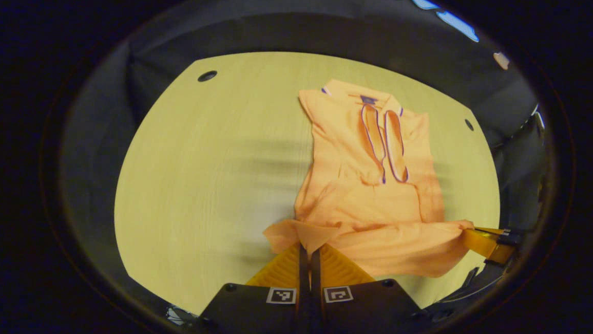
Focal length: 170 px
Which is nearer in depth, the point at [300, 270] or the pale wooden table seen at [209, 178]? Reply in plain English.
Going with the point at [300, 270].

Is the point at [265, 261] nearer to the camera than the orange polo shirt seen at [374, 188], or the other way round? Reply in plain English.
The point at [265, 261] is nearer the lens.

Can you tell how far the point at [435, 163] is from the camera? A rough figure will do. Reply in plain English.
The point at [435, 163] sits about 26 centimeters away.

If you stretched a string from the orange polo shirt seen at [374, 188] straight to the pale wooden table seen at [209, 178], how long would it be? A rough figure will do. Reply in plain English.
I'd say 27 centimeters.

the point at [217, 154] or the point at [236, 266] nearer to camera
Reply in plain English.
The point at [236, 266] is closer to the camera.

Please tell me the depth of the point at [294, 247] as seen from the camera. A rough figure will do. Reply in plain English.
I'd estimate 13 centimeters.

